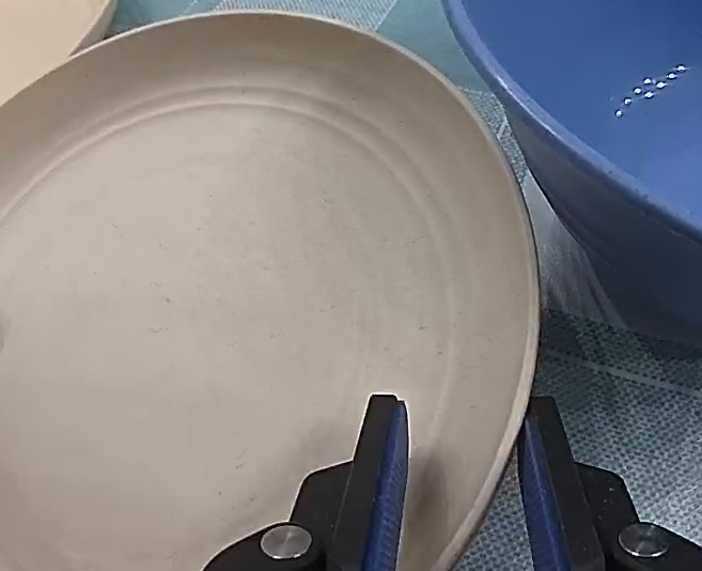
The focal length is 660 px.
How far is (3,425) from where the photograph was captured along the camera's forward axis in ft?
0.551

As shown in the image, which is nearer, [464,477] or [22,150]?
[464,477]

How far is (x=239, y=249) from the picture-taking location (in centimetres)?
18.1

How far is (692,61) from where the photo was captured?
0.177 meters

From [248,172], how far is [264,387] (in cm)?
6.5

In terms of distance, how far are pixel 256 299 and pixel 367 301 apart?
3.1 centimetres

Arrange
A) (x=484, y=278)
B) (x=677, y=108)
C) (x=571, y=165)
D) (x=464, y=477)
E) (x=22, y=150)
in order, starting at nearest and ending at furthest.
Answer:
(x=571, y=165)
(x=464, y=477)
(x=484, y=278)
(x=677, y=108)
(x=22, y=150)

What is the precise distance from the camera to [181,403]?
16.4 centimetres

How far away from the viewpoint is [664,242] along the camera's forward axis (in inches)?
3.66

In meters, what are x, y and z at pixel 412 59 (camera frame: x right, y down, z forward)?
(0.015, -0.060, 0.167)

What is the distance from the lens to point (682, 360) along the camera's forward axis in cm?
15.6

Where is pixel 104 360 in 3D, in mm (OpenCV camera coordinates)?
(-69, 21, 173)

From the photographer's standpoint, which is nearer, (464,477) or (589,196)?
(589,196)

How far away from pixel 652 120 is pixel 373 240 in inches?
3.58

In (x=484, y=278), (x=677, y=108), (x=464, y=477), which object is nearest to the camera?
(x=464, y=477)

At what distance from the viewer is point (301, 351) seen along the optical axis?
0.163 metres

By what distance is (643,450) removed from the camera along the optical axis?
146mm

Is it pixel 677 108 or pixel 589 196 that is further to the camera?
pixel 677 108

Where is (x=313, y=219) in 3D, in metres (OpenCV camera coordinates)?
(-0.010, -0.018, 0.178)

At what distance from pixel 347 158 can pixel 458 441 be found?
87 millimetres

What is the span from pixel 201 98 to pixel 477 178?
0.328 ft

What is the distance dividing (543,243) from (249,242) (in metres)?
0.083

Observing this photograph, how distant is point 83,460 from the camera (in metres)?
0.160
